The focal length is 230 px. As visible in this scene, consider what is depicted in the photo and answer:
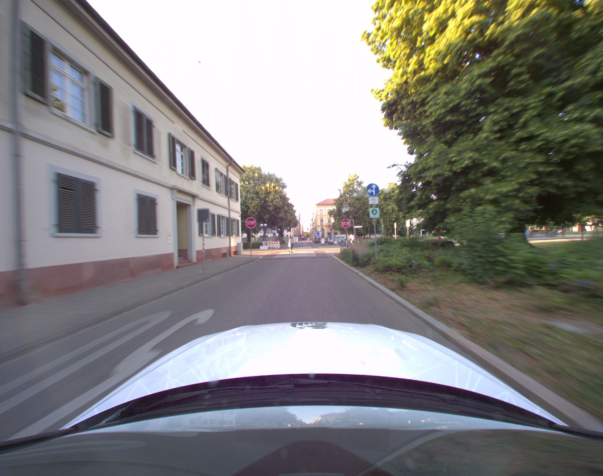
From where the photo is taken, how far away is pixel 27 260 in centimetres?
538

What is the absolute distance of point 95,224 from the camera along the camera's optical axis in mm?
7160

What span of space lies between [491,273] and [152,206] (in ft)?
40.2

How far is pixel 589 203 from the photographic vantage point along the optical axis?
8399 mm

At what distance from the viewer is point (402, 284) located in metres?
5.94

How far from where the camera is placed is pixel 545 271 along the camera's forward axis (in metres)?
5.04

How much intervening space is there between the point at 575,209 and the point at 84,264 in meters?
17.2

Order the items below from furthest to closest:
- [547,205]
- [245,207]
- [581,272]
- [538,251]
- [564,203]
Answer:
[245,207] > [547,205] > [564,203] > [538,251] > [581,272]

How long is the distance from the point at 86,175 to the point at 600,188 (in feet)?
57.7

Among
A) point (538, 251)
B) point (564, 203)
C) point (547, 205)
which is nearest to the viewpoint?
point (538, 251)

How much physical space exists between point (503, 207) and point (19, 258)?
13.6 m

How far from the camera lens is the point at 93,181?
7158 mm

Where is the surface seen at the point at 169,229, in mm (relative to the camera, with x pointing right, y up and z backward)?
(-6665, 356, -11063)

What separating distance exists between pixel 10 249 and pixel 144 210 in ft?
14.7

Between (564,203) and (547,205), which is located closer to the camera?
(564,203)

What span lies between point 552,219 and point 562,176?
5241 millimetres

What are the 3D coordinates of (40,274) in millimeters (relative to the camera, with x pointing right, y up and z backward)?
(-6668, -941, -5672)

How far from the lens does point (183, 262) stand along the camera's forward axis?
12518 mm

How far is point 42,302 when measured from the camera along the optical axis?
18.3 ft

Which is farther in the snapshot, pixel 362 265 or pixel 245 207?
pixel 245 207

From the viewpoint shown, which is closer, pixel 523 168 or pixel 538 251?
pixel 538 251

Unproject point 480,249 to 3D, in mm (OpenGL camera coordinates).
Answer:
(4254, -304, -5486)

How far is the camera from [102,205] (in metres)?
7.47
